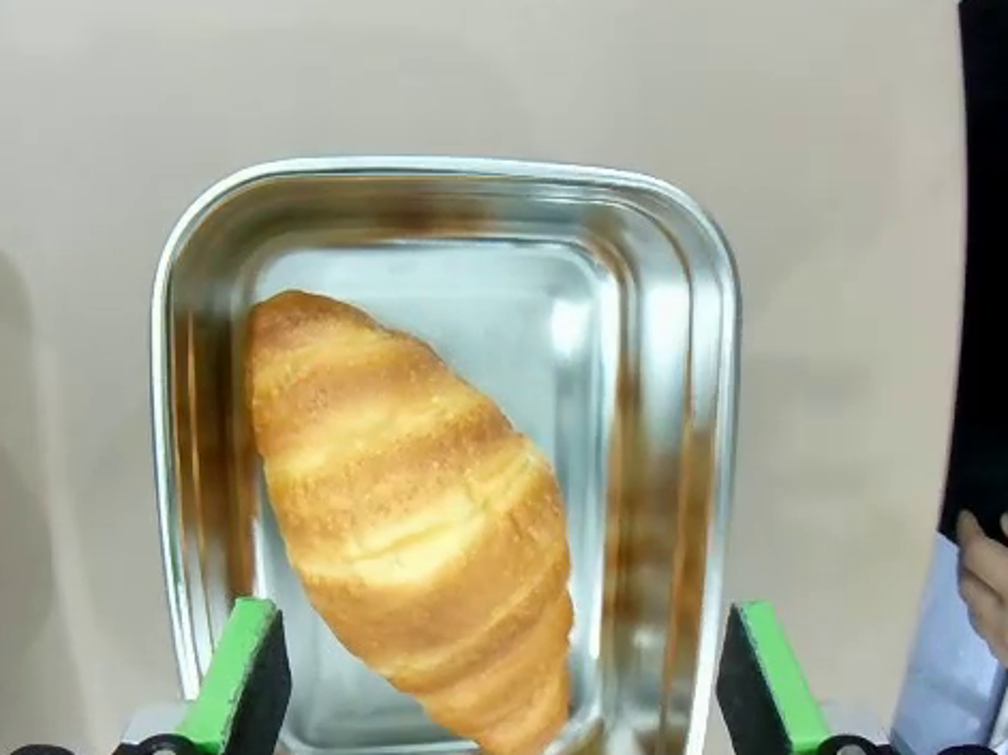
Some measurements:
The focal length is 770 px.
| viewer distance to the bread @ [414, 527] | 169 millimetres. |
| viewer distance to the open steel container @ [696, 300] | 178 millimetres. |
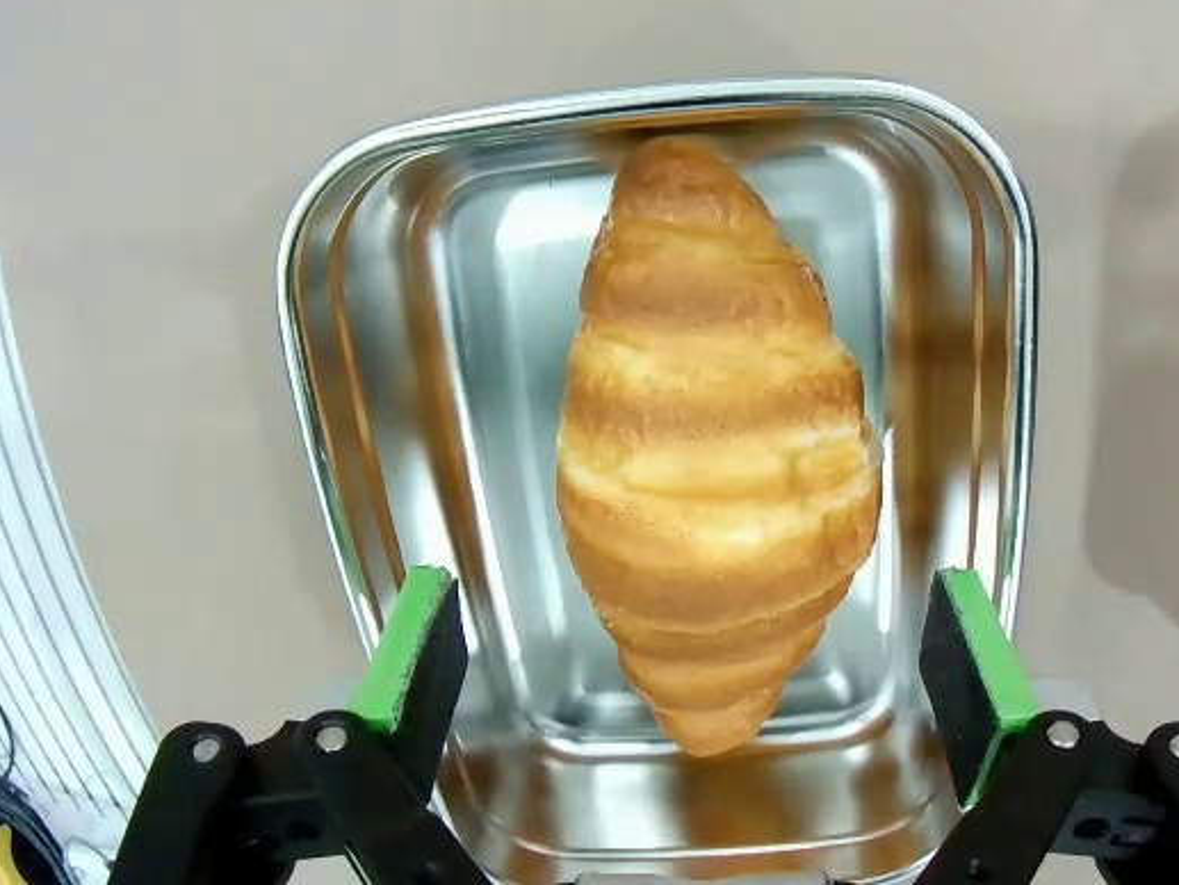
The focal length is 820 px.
| viewer distance to the steel container @ [338, 384] | 145 millimetres. |
| viewer distance to the croissant @ [717, 452] | 148 millimetres. |
